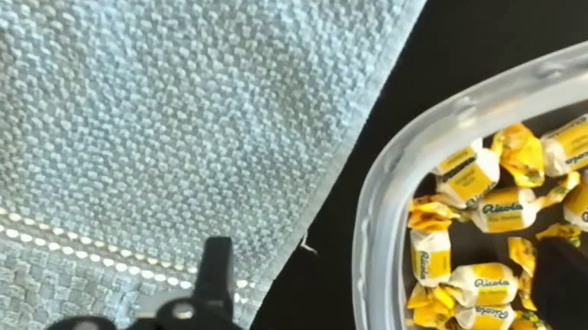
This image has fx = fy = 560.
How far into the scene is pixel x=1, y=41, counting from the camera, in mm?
Approx. 195 mm
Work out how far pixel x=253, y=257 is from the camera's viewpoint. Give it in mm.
Approx. 234 mm
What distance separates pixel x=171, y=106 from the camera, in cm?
Approx. 20.8 cm
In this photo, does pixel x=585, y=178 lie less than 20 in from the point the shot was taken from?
Yep
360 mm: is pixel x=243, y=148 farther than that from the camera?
Nope
